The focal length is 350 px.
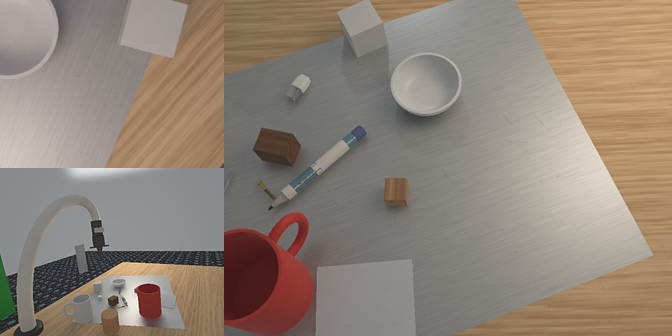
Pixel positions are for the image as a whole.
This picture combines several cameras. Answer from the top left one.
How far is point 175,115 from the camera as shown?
310 mm

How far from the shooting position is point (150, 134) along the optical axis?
12.25 inches

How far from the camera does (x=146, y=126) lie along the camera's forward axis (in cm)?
31.0

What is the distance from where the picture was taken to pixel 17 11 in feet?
0.945

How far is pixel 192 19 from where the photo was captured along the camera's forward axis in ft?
0.985

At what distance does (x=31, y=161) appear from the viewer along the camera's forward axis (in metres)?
0.309

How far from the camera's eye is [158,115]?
1.015 ft

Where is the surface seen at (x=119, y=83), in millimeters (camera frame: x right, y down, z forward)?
(6, 0, 304)

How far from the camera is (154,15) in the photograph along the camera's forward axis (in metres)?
0.257

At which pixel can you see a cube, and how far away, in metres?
[152,24], 0.258 metres

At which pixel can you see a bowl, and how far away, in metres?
(6,27), 0.289 metres
